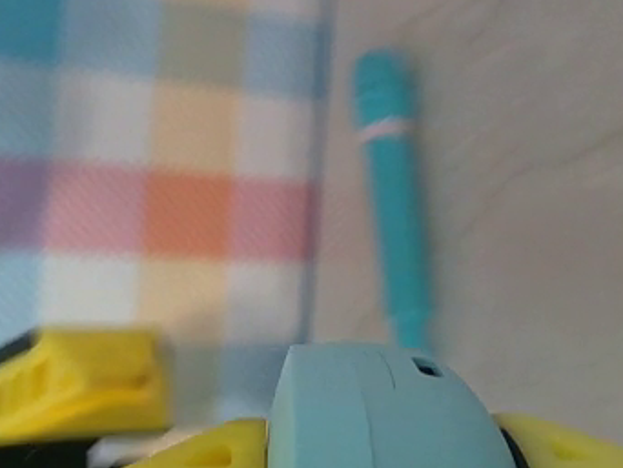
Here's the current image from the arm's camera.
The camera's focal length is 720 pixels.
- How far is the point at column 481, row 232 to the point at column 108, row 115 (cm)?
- 42.2 cm
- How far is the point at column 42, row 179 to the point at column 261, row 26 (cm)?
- 26.8 cm
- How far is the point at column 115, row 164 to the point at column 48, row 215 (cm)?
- 7.8 cm
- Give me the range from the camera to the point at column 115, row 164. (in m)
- 0.714 m
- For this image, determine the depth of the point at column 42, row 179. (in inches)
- 27.3 in
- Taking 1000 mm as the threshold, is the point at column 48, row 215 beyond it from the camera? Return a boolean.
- false
